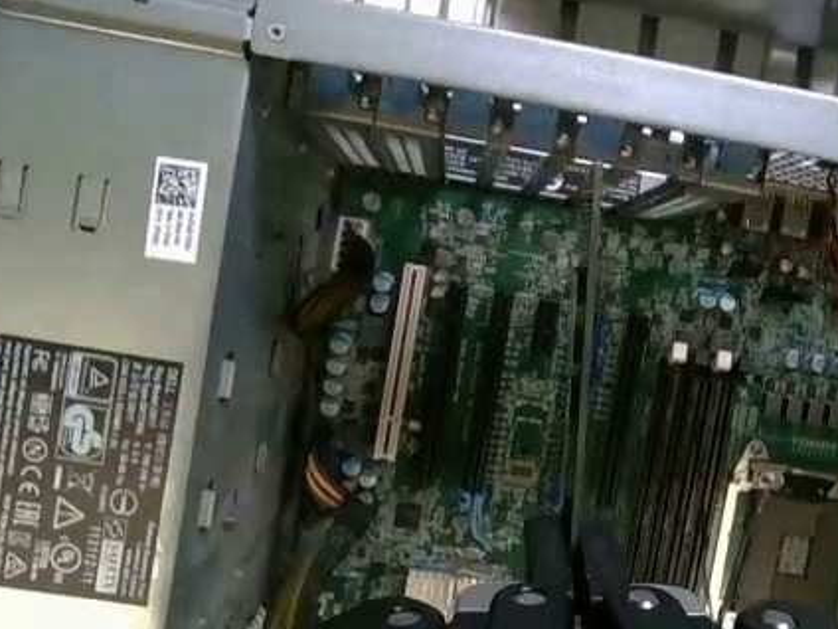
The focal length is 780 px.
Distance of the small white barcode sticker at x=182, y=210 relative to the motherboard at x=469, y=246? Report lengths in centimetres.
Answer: 16.9 centimetres.
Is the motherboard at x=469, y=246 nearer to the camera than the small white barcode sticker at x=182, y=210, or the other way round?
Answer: The small white barcode sticker.
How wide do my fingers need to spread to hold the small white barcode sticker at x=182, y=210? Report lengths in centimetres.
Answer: 1.3 centimetres.
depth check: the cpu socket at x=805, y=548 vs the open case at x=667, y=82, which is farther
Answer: The cpu socket.
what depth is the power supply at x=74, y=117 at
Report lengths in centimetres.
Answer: 19.3 centimetres.
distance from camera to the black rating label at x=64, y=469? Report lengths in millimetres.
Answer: 197 millimetres.
